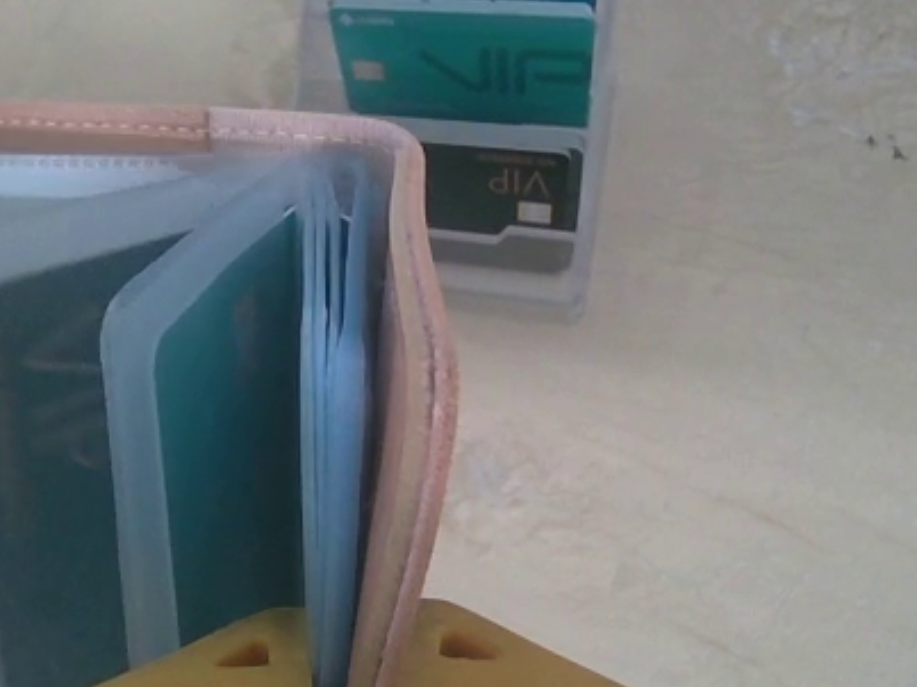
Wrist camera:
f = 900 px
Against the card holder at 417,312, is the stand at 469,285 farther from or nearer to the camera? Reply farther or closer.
farther

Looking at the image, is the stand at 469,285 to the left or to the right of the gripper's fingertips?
right

